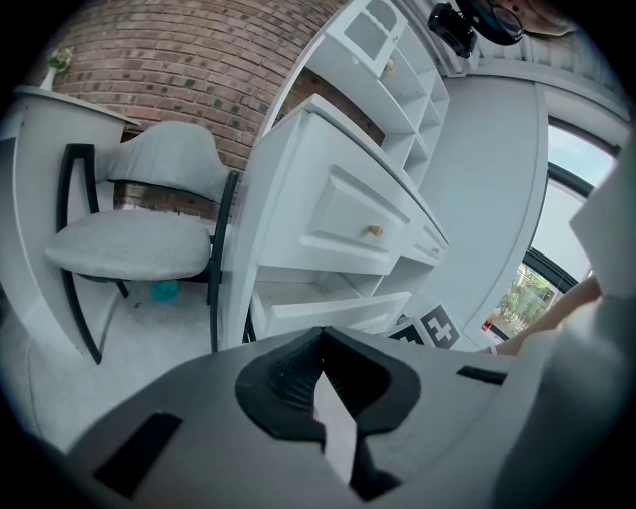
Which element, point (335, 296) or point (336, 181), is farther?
point (335, 296)

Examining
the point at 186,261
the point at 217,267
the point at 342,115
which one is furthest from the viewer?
the point at 217,267

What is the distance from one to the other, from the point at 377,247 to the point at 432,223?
0.30 m

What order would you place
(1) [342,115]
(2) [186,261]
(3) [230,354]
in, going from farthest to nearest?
1. (2) [186,261]
2. (1) [342,115]
3. (3) [230,354]

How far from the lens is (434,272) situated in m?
1.02

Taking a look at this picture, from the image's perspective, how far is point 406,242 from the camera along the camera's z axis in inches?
16.03

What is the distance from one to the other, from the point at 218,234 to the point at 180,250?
0.336 ft

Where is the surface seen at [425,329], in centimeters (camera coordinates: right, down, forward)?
(12.1, 8.5, 14.0)

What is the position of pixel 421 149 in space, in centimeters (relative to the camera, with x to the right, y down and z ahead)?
(68.5, -69.6, 76.9)

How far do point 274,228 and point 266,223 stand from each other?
1.3 centimetres

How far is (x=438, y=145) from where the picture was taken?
96.0 cm

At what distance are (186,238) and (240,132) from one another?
23.29 inches

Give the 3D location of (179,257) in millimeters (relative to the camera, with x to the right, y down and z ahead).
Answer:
(-286, 6, 250)

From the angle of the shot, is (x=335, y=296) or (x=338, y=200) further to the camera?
(x=335, y=296)

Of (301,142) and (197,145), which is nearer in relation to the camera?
(301,142)

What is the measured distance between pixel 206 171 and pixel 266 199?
1.476 feet

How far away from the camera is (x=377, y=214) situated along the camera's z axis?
0.933 feet

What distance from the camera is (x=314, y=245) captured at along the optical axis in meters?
0.25

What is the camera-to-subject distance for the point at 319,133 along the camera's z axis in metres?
0.16

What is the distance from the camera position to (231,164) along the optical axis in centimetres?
61.5

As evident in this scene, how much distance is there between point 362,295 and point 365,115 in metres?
1.11

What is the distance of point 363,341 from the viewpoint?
0.08m

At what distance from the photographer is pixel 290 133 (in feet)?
0.52
